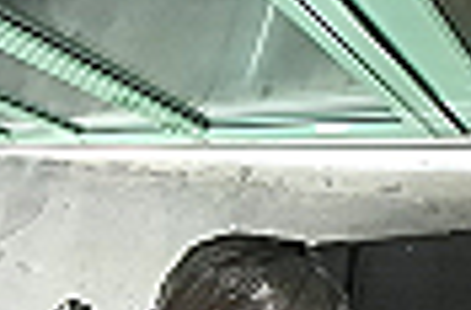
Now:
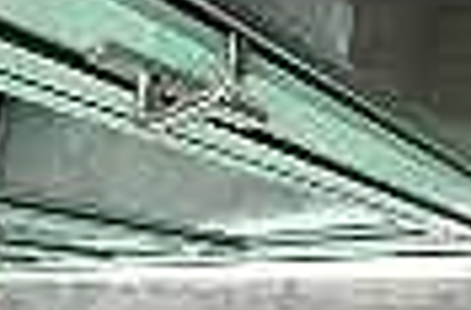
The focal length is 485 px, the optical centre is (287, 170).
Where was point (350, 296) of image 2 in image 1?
[300, 184]
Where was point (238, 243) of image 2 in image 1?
[205, 121]
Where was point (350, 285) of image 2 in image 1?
[302, 173]
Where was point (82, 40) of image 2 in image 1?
out of view
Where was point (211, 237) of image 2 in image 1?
[173, 105]
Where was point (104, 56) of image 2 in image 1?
out of view
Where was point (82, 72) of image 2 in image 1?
out of view
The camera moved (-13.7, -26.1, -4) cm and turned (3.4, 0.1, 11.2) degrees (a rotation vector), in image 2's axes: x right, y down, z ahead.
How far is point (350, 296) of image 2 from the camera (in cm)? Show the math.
In image 1: (300, 184)
Lens distortion: small
Without the rotation = (300, 184) rotated by (-3.4, -0.1, -11.2) degrees = (304, 210)
Shift in y = 210 - 296 = -86 px
Pixels from centre = 210 - 170 = 40 px
Depth = (focal length * move down - pixels from centre * move ahead) / shift = (485 * (-26.1) - 40 * (-4)) / (-86) = (-12658.5 - (-160)) / (-86) = -12498.5 / (-86) = 145.3 cm
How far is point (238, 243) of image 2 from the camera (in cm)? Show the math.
In image 1: (205, 121)
Lens distortion: small
Without the rotation = (205, 121) rotated by (-3.4, -0.1, -11.2) degrees = (199, 167)
Shift in y = 167 - 243 = -76 px
Pixels from centre = 167 - 170 = -3 px
Depth = (focal length * move down - pixels from centre * move ahead) / shift = (485 * (-26.1) - (-3) * (-4)) / (-76) = (-12658.5 - 12) / (-76) = -12670.5 / (-76) = 166.7 cm
